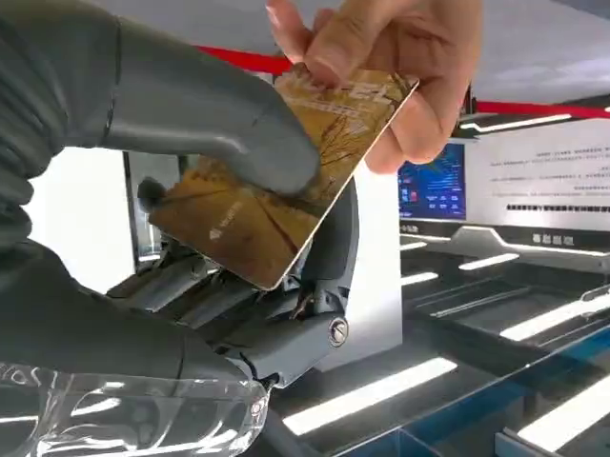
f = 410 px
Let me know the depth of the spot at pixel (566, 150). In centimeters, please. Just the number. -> 567.5
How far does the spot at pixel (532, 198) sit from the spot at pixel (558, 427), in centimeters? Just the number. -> 447.8
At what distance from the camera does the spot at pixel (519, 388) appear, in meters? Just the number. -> 2.415
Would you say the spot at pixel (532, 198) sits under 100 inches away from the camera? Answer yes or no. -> no
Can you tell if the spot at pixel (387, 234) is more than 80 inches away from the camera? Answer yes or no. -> yes
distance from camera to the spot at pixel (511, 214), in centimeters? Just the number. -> 599.1
